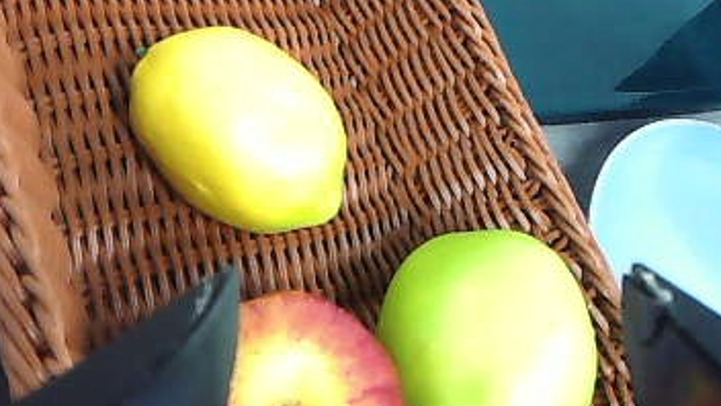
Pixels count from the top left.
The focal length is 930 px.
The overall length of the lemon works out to 3.2 inches.
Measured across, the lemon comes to 2.2 inches.
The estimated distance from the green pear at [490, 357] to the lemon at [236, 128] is 4.0 inches.
